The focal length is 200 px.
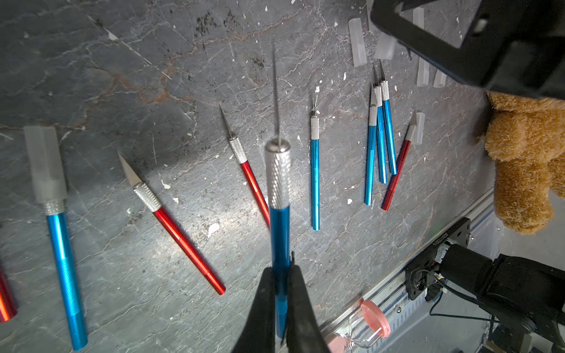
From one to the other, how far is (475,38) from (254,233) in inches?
7.55

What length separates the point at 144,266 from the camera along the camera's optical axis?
150mm

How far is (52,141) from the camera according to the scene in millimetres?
111

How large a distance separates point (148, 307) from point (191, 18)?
205mm

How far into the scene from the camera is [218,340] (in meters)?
0.19

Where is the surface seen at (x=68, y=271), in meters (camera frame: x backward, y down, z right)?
(-0.125, 0.060, -0.134)

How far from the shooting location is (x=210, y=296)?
17.9cm

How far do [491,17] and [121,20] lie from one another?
0.648 feet

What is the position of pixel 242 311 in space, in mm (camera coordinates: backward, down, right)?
(-198, 134, -40)

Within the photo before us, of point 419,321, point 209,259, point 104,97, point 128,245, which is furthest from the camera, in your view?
point 419,321

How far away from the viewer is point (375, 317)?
0.868 feet

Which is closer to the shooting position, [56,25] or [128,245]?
[56,25]

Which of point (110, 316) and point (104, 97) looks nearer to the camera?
point (104, 97)

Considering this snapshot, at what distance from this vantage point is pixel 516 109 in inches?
12.85

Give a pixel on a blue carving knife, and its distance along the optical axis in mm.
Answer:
(279, 196), 70 mm

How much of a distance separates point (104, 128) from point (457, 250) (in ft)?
1.62

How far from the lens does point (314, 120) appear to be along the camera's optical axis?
0.620 ft

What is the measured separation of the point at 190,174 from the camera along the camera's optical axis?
6.02 inches
